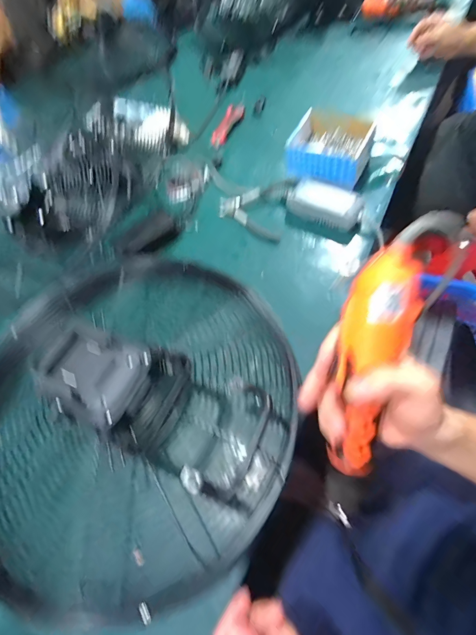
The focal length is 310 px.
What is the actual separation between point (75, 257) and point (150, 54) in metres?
0.853

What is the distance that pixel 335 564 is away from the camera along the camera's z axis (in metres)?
0.418

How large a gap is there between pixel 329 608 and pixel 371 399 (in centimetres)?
34.1

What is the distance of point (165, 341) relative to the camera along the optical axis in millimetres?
461

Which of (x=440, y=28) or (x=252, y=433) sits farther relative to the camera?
(x=440, y=28)

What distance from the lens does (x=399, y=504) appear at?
45.6cm

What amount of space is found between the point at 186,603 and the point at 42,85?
1496 mm

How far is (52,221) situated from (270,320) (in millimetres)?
448

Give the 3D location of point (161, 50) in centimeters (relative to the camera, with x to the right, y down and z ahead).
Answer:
(-24.2, -84.3, 99.3)

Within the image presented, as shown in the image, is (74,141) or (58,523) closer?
(58,523)

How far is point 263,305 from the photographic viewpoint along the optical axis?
45.3 cm

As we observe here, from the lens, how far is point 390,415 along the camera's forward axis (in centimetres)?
26.1

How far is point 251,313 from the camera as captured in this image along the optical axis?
17.80 inches

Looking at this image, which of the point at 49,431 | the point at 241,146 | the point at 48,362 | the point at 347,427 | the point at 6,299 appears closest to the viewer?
the point at 347,427

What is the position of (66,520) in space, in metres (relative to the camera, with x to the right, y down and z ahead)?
(-0.198, 0.235, 0.363)

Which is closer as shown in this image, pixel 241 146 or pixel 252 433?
pixel 252 433

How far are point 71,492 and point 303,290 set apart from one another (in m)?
0.405

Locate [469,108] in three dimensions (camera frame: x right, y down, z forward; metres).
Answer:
(0.995, -0.897, 1.351)

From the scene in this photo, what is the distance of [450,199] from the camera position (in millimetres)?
784

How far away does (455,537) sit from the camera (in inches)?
14.49

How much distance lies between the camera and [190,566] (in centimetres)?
32.5

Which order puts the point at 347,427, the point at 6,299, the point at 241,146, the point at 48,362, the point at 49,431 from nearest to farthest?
the point at 347,427 → the point at 48,362 → the point at 49,431 → the point at 6,299 → the point at 241,146

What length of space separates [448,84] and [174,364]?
138.0cm
